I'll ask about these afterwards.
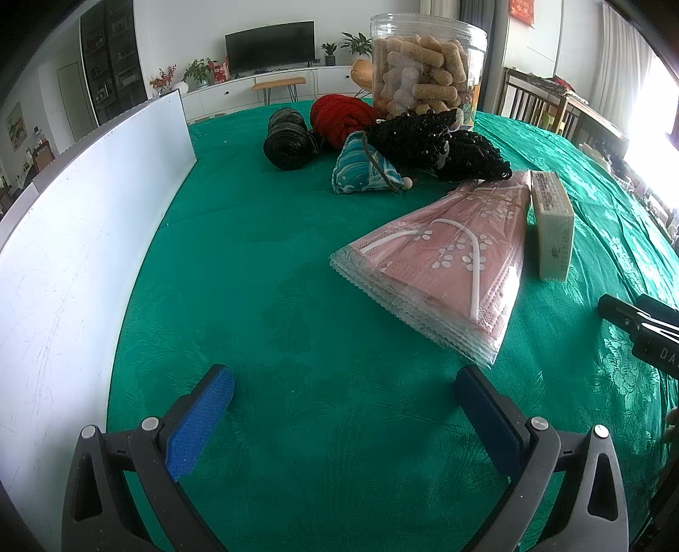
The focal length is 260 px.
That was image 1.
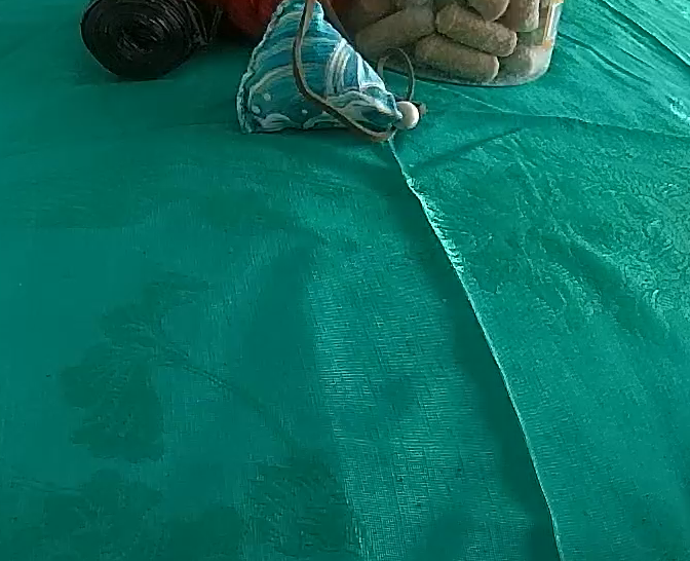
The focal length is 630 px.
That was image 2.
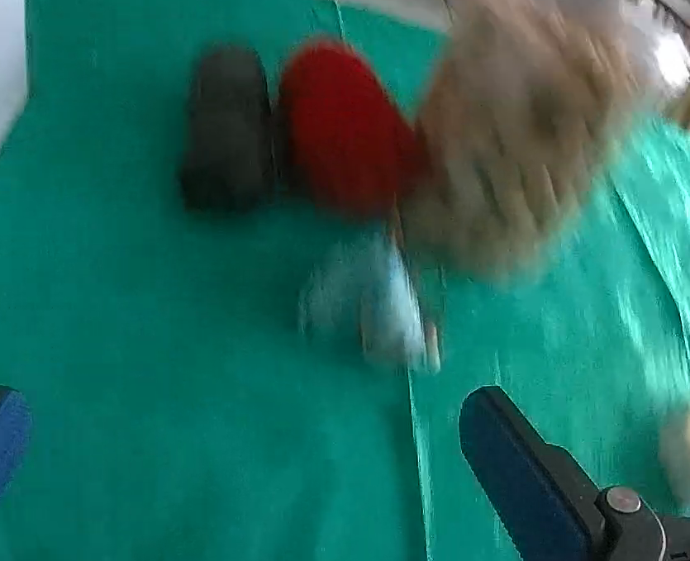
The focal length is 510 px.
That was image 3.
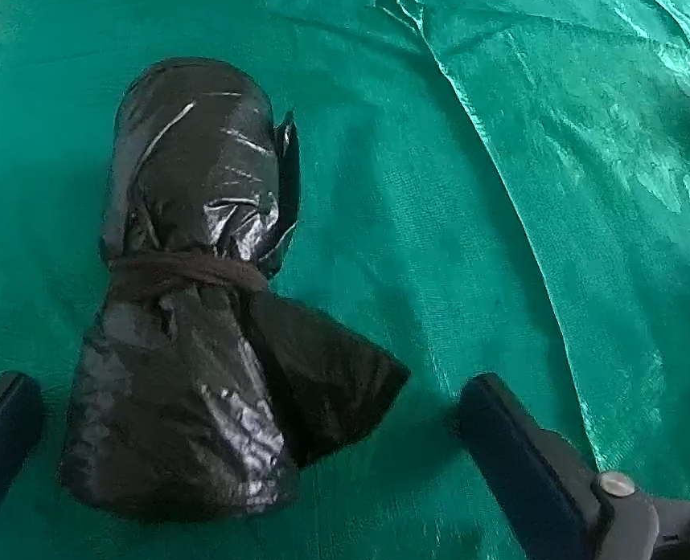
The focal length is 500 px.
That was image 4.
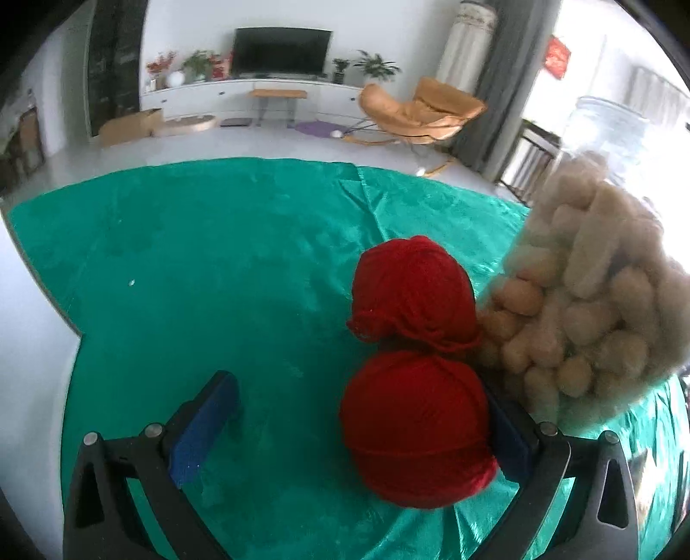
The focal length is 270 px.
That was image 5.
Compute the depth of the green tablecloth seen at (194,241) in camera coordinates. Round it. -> 0.14 m.
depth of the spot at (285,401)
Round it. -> 0.10 m.
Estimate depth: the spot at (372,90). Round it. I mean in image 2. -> 0.19 m.
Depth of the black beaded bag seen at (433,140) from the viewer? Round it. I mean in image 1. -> 0.14 m.
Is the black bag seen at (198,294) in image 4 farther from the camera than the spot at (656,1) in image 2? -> No.
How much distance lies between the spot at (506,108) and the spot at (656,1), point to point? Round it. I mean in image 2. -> 0.34 m.
